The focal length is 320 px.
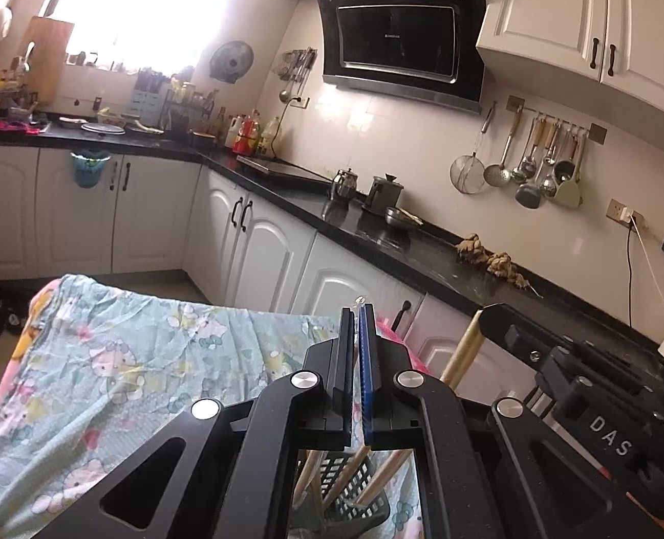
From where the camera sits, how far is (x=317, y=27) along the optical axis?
5.284 feet

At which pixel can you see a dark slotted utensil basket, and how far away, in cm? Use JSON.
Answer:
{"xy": [346, 507], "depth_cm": 28.6}

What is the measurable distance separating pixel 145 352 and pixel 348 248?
59.7cm

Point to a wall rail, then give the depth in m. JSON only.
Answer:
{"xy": [556, 120], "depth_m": 0.900}

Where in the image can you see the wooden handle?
[462, 351]

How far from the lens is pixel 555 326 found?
2.237 ft

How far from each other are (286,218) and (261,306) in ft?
1.199

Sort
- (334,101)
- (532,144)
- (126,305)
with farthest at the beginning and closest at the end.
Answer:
(334,101), (532,144), (126,305)

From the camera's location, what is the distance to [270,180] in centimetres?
118.1

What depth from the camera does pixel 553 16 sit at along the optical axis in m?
0.587

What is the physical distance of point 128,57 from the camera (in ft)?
3.999

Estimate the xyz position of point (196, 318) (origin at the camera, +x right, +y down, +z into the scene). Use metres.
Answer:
(-0.264, 0.099, 0.575)

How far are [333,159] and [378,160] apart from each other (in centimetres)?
28.2

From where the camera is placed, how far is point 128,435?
0.977ft

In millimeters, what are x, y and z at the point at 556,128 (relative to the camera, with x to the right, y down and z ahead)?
(865, -534, 903)

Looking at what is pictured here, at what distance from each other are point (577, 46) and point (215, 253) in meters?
1.657

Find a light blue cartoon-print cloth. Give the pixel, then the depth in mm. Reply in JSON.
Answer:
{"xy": [111, 374], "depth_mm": 366}

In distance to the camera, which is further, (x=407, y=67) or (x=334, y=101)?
(x=334, y=101)

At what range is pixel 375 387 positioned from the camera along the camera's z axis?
7.9 centimetres

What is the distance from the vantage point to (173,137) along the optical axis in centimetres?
152.5

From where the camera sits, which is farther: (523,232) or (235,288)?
(235,288)
